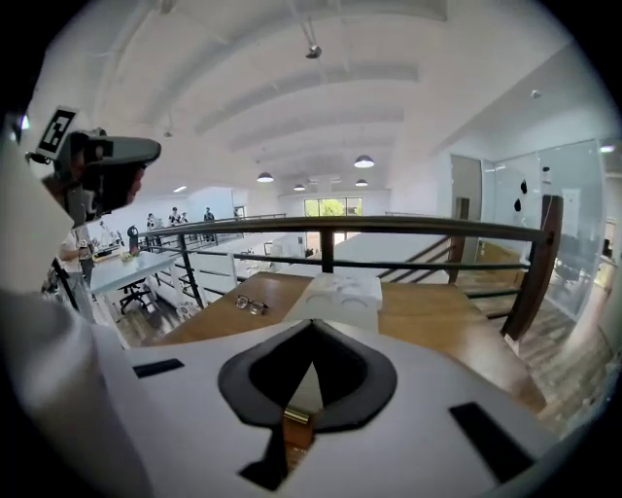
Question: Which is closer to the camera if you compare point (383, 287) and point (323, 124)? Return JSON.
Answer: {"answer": "point (383, 287)"}

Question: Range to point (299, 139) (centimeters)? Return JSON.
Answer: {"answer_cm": 436}

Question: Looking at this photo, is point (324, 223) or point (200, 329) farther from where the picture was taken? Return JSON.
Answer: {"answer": "point (324, 223)"}

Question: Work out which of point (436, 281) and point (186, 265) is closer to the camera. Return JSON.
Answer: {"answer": "point (186, 265)"}

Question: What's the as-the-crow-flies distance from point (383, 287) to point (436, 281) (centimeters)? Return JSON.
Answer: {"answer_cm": 213}

